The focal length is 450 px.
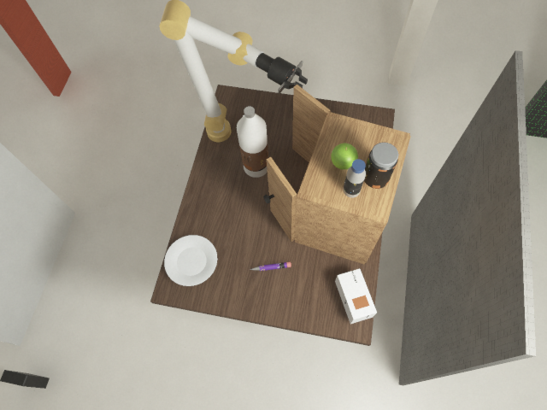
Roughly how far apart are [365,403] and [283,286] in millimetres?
996

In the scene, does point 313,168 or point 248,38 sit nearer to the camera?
point 313,168

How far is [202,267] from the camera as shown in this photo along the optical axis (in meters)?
1.380

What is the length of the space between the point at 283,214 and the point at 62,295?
1.504 m

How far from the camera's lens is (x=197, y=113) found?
2704mm

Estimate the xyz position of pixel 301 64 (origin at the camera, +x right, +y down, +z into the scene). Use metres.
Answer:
(0.082, -0.417, 1.324)

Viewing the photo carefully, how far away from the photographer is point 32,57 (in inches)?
97.70

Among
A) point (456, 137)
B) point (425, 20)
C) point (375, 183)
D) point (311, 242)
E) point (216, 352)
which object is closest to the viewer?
point (375, 183)

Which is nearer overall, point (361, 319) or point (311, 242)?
point (361, 319)

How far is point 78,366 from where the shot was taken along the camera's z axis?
2110 millimetres

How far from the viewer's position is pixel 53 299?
2248 millimetres

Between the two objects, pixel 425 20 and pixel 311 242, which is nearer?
pixel 311 242

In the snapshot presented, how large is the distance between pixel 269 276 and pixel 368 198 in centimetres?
43.0

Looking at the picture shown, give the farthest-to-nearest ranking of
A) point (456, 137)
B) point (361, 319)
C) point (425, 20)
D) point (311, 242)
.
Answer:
point (456, 137) → point (425, 20) → point (311, 242) → point (361, 319)

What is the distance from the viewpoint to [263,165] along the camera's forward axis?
1.459 m

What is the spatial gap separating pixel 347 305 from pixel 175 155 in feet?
5.346

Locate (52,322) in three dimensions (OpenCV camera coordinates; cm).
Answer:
(-108.8, 57.9, 219.9)

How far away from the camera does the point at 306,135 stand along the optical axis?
1.401 meters

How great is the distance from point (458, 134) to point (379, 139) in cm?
163.6

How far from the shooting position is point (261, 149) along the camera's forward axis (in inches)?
53.89

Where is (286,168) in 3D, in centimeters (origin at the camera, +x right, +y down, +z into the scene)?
(4.5, -12.4, 152.3)

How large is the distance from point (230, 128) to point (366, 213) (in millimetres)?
675

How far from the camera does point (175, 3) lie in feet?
3.681
